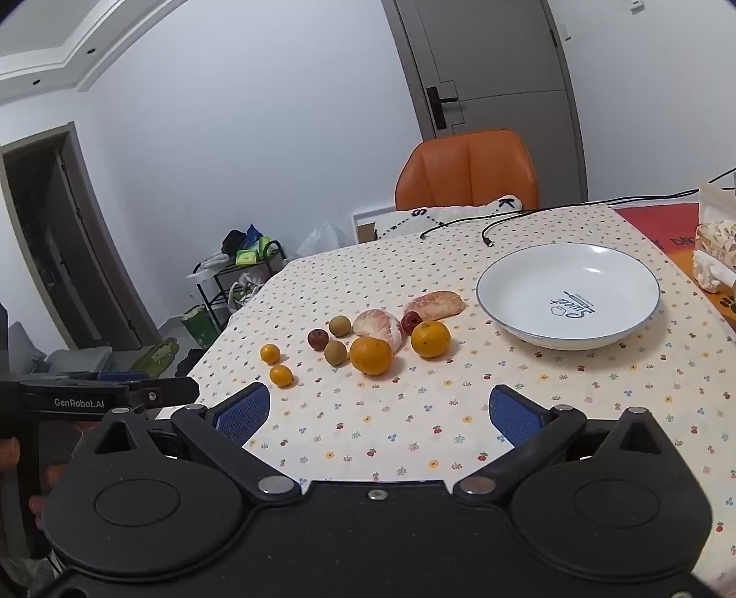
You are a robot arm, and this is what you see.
Work out how far the large orange @ <370, 355> is from the camera's viewpoint.
a) 0.229 meters
b) 0.335 meters
b
Need to know the nearer one: the empty white bowl @ <568, 295> or the point at <238, 314>.
a) the empty white bowl @ <568, 295>
b) the point at <238, 314>
a
Range to the point at <233, 384>?
a) 0.084 meters
b) 0.881 meters
c) 0.402 meters
d) 0.184 meters
c
Which is at a greater distance from the camera, the point at <286, 197> or the point at <627, 148>?
a) the point at <286, 197>
b) the point at <627, 148>
a
Does the point at <230, 233> fall at a range of less than 5 meters from the camera?
a) Yes
b) No
a
